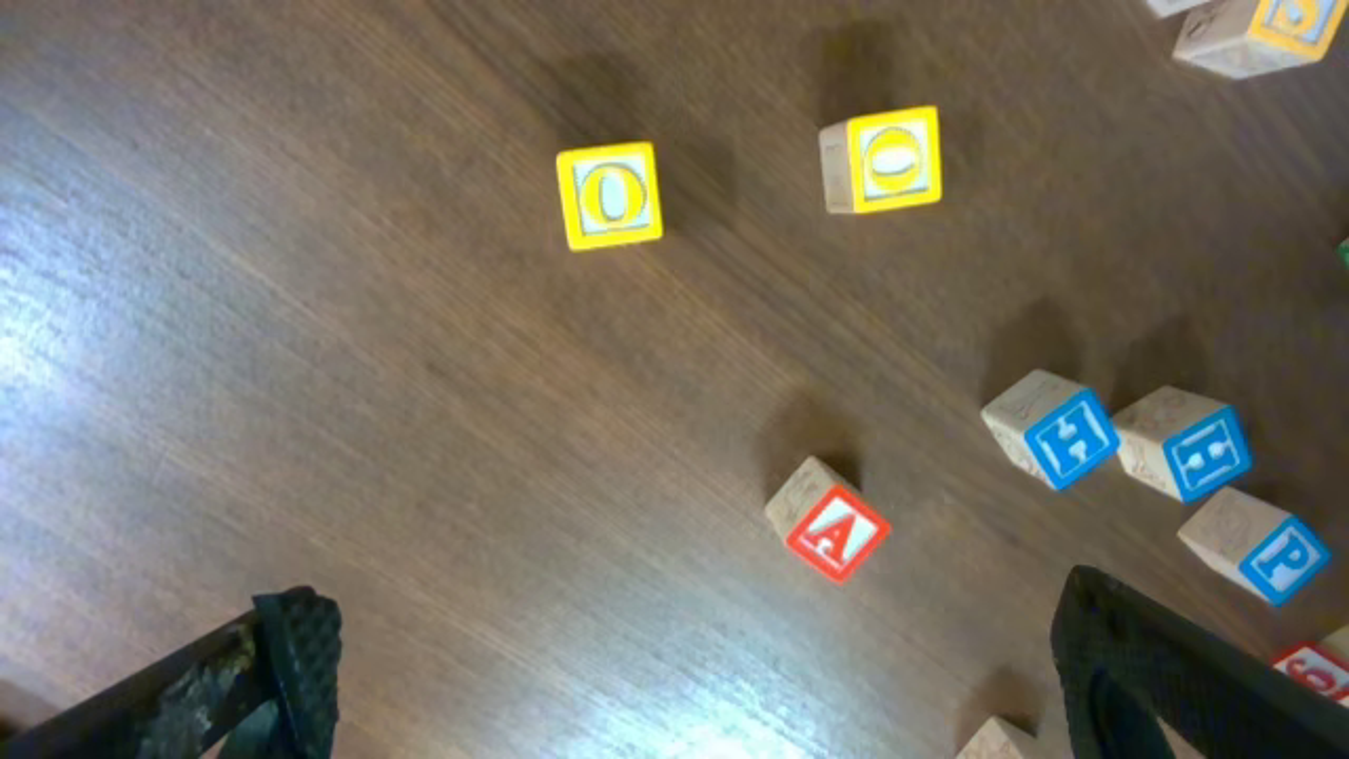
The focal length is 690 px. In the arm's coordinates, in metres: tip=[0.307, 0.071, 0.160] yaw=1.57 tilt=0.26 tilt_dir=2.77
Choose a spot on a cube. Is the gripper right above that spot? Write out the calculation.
Cube: pixel (1046, 420)
Where the gripper would land: (630, 373)
Gap right in the picture ≈ 0.151 m
Gap up in the picture ≈ -0.013 m
Picture right, in the arm's axes = (cos(yaw), sin(yaw)) = (cos(1.57), sin(1.57)) = (0.001, 1.000)
Picture up, in the arm's axes = (-sin(yaw), cos(yaw)) = (-1.000, 0.001)
Move = gap right × picture right + gap up × picture up = 0.151 × (0.001, 1.000) + (-0.013) × (-1.000, 0.001) = (0.013, 0.151) m
New position = tip + move = (0.307, 0.071) + (0.013, 0.151) = (0.320, 0.222) m
Length of the move = √(0.013² + 0.151²) = 0.152 m
Lined up (within 0.02 m)? 0.152 ≥ 0.02, so no
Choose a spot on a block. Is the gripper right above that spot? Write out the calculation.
Block: pixel (882, 146)
Where the gripper would land: (630, 373)
Gap right in the picture ≈ 0.080 m
Gap up in the picture ≈ 0.080 m
Picture right, in the arm's axes = (cos(yaw), sin(yaw)) = (cos(1.57), sin(1.57)) = (0.001, 1.000)
Picture up, in the arm's axes = (-sin(yaw), cos(yaw)) = (-1.000, 0.001)
Move = gap right × picture right + gap up × picture up = 0.080 × (0.001, 1.000) + 0.080 × (-1.000, 0.001) = (-0.080, 0.080) m
New position = tip + move = (0.307, 0.071) + (-0.080, 0.080) = (0.227, 0.151) m
Length of the move = √((-0.080)² + 0.080²) = 0.113 m
Lined up (within 0.02 m)? 0.113 ≥ 0.02, so no
